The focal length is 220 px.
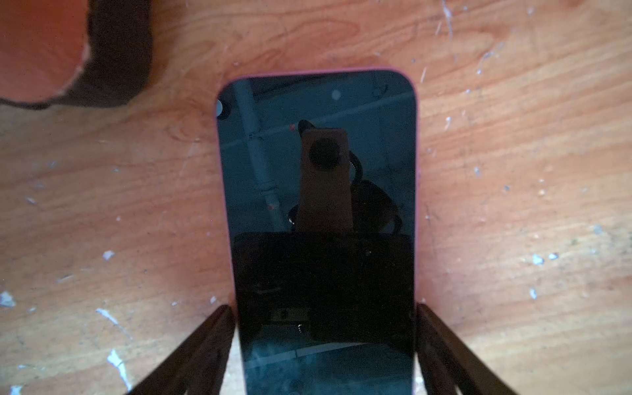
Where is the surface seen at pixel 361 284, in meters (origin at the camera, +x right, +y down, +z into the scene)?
(0.016, 0.033, 0.083)

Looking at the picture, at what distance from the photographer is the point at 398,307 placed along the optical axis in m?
0.084

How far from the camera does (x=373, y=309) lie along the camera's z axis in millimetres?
84

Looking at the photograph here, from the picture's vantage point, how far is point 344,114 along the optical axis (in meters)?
0.078

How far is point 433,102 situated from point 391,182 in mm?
33

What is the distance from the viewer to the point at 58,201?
0.088m

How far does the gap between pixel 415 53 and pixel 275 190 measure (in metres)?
0.069

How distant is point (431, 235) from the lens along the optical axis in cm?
9.0

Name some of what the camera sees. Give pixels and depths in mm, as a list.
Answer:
- phone (317,205): 81 mm

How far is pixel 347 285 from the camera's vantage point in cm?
8.3

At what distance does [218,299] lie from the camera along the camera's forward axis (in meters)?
0.094

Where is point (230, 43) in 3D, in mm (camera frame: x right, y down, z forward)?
(-31, -48, 77)

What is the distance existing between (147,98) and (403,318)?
122 mm

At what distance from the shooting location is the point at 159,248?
3.57 inches
